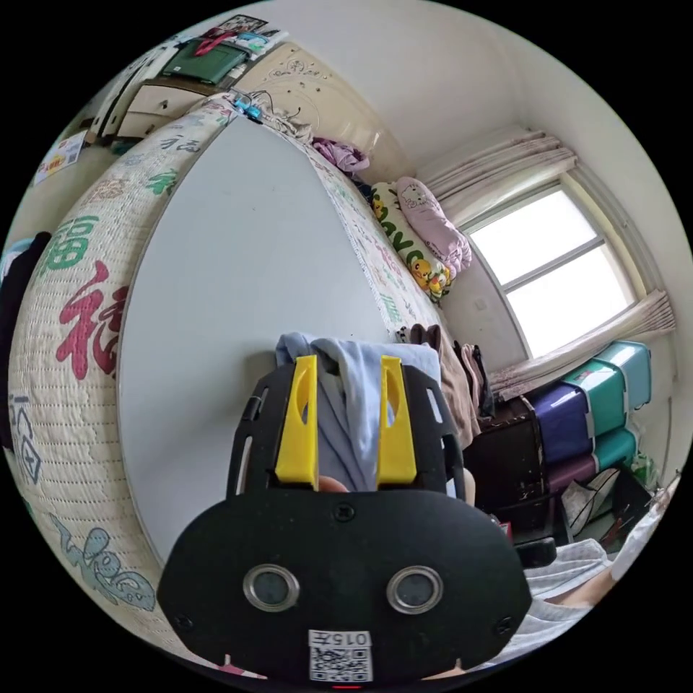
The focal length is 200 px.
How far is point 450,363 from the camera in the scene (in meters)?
0.57

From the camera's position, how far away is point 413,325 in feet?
1.59

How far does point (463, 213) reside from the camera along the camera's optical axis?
1.33m

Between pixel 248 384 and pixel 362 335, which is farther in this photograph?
pixel 362 335

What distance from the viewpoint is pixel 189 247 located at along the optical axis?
0.501ft

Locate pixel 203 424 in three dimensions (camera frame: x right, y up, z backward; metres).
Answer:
(-0.104, -0.051, -0.117)

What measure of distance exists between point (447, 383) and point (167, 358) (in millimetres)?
570

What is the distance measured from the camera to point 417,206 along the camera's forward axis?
1090mm

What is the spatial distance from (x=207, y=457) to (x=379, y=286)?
0.55 metres

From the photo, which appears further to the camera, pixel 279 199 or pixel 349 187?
pixel 349 187

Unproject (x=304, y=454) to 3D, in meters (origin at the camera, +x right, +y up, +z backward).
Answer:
(-0.017, -0.037, -0.067)

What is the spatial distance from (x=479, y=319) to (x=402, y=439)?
1711mm

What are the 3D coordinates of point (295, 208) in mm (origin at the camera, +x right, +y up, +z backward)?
(-117, 307, -362)

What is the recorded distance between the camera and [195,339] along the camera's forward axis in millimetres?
135

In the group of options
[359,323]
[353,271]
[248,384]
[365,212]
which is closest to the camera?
[248,384]

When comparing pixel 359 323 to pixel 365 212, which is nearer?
pixel 359 323

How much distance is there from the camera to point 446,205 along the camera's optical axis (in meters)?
1.41

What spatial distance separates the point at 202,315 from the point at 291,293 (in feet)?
0.40

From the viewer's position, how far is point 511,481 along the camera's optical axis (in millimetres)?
670

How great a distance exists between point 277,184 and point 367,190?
51.22 inches

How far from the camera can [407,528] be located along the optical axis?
0.133 feet

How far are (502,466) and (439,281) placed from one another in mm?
1136

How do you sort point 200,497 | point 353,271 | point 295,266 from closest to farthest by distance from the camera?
point 200,497 → point 295,266 → point 353,271
